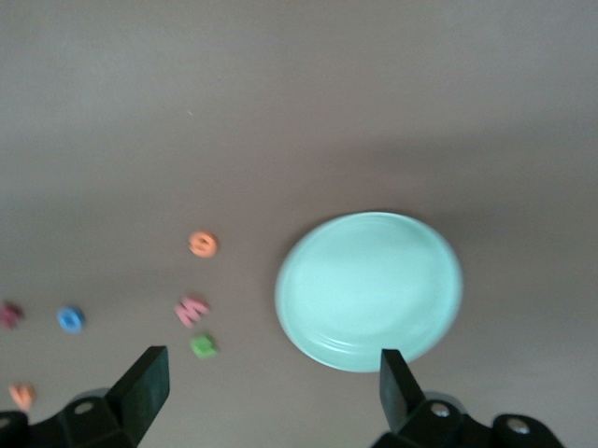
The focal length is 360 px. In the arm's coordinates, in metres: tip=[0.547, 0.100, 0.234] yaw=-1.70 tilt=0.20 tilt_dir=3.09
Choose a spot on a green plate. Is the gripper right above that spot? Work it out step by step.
Green plate: at (368, 291)
Going straight down, the gripper lands at: (285, 214)
Gap right in the image ≈ 0.093 m
Gap up in the image ≈ -0.094 m
Image right, in the arm's axes = (cos(yaw), sin(yaw)) = (cos(-1.70), sin(-1.70)) = (-0.129, -0.992)
Image up, in the arm's axes = (-sin(yaw), cos(yaw)) = (0.992, -0.129)
Move = gap right × image right + gap up × image up = 0.093 × (-0.129, -0.992) + (-0.094) × (0.992, -0.129) = (-0.105, -0.080) m
Goal = tip + move = (0.547, 0.100) + (-0.105, -0.080) = (0.442, 0.020) m
Distance to move = √((-0.105)² + (-0.080)²) = 0.132 m
Lined up (within 0.02 m)? 0.132 ≥ 0.02, so no
